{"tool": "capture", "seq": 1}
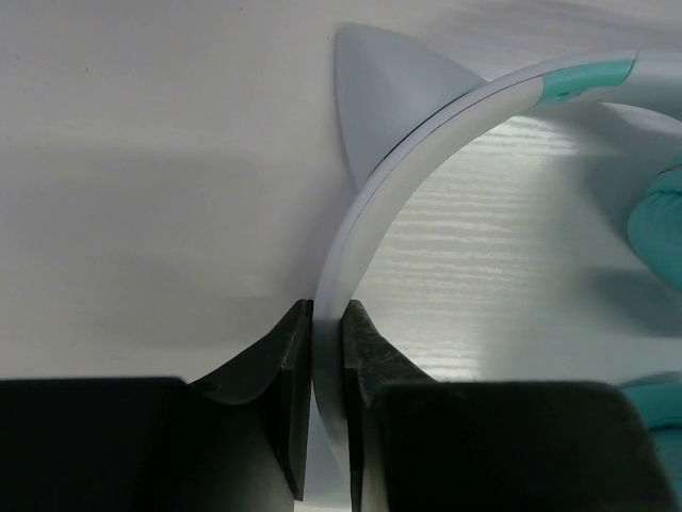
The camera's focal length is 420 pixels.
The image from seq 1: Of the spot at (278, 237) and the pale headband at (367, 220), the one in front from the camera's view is the pale headband at (367, 220).
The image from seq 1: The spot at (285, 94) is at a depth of 0.136 meters.
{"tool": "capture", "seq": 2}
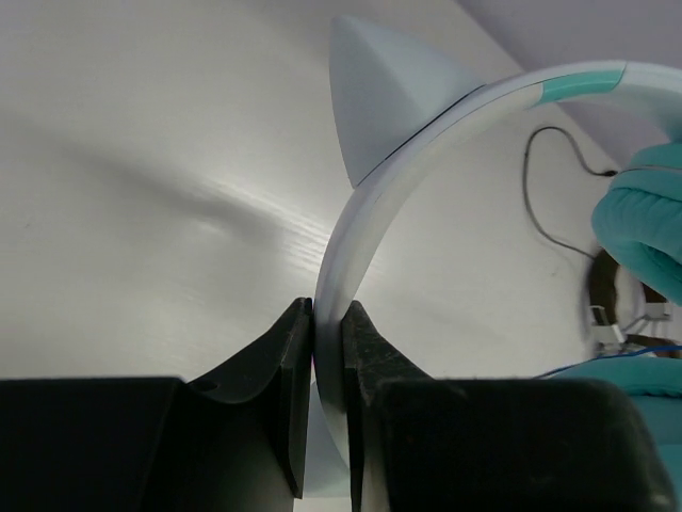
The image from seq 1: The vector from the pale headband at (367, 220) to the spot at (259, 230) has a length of 0.045 meters.
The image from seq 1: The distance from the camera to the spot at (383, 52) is 0.133 meters.
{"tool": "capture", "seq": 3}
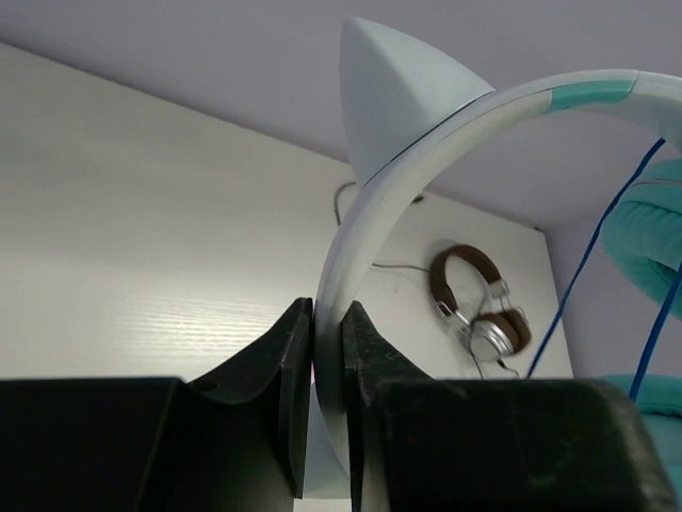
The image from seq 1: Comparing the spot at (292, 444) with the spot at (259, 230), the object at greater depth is the spot at (259, 230).
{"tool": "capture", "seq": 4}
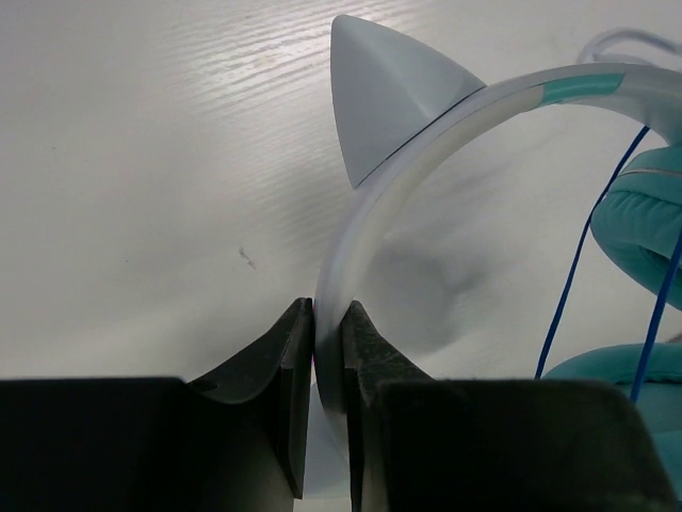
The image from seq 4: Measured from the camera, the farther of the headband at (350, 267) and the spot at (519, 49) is the spot at (519, 49).
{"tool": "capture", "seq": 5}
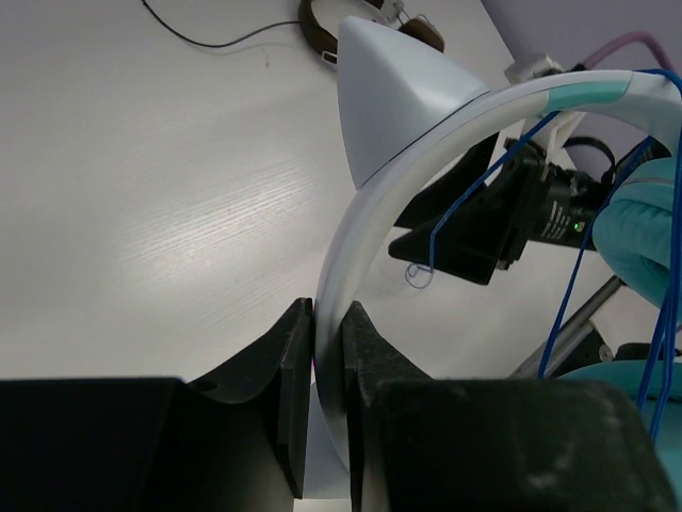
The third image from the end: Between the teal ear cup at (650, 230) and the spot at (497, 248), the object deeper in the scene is the spot at (497, 248).
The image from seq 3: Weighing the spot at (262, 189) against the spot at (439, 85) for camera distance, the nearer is the spot at (439, 85).
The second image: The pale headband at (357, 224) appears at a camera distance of 0.117 meters.
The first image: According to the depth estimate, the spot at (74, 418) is 0.032 meters from the camera.
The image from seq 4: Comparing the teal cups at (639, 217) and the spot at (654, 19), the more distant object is the spot at (654, 19).
